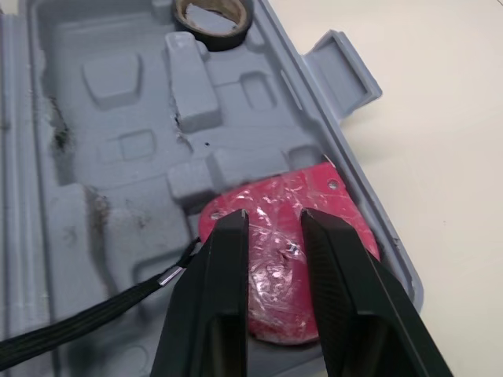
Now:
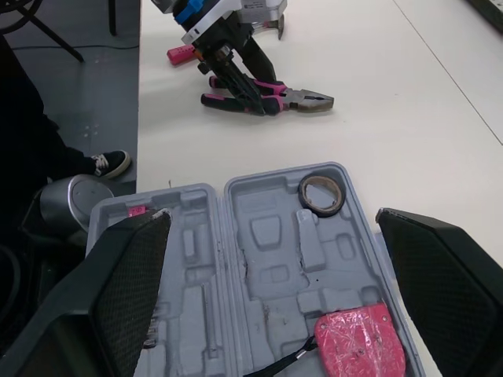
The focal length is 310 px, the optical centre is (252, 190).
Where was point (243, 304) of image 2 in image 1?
[38, 191]
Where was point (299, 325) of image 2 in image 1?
[171, 225]
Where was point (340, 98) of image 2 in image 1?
out of view
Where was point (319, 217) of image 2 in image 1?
[210, 50]
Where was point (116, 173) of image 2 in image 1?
out of view
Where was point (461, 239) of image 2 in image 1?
on the gripper
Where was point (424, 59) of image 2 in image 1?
out of view
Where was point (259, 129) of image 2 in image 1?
out of view
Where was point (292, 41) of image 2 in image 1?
out of view
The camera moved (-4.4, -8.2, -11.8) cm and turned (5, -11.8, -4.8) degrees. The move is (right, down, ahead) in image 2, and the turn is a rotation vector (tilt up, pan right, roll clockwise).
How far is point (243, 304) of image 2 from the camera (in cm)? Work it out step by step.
Match in image 1: (38, 191)
Lens distortion: small
Corrected for the turn = (38, 191) rotated by (-5, 11.8, 4.8) degrees = (121, 203)
Disparity in x = 121 − 243 = -122 px
Pixels from centre = 121 − 252 = -131 px
Depth = (focal length × move right − pixels from centre × move ahead) ÷ disparity = (310 × (-4.4) − (-131) × (-11.8)) ÷ (-122) = (-1364 − 1545.8) ÷ (-122) = -2909.8 ÷ (-122) = 23.9 cm
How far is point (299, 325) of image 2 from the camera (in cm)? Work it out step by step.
Match in image 1: (171, 225)
Lens distortion: small
Corrected for the turn = (171, 225) rotated by (-5, 11.8, 4.8) degrees = (232, 247)
Disparity in y = 247 − 325 = -78 px
Pixels from centre = 247 − 190 = 57 px
Depth = (focal length × move down − pixels from centre × move ahead) ÷ disparity = (310 × (-8.2) − 57 × (-11.8)) ÷ (-78) = (-2542 − (-672.6)) ÷ (-78) = -1869.4 ÷ (-78) = 24.0 cm
